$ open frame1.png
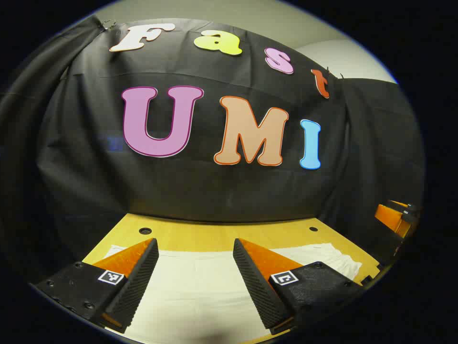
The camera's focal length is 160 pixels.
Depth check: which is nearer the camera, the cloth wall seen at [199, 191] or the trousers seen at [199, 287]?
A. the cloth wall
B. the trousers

B

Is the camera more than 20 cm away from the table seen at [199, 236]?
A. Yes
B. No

A

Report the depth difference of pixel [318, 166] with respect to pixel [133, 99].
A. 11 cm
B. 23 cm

B

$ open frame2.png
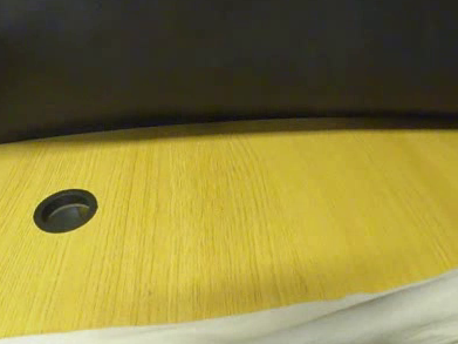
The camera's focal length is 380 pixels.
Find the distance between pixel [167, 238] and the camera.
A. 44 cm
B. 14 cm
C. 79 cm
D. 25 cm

D

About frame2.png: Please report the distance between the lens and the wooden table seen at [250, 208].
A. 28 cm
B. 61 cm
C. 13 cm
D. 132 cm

A

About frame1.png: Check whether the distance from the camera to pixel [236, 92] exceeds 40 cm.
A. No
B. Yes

B

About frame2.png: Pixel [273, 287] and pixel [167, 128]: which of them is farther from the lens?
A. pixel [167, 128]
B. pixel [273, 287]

A

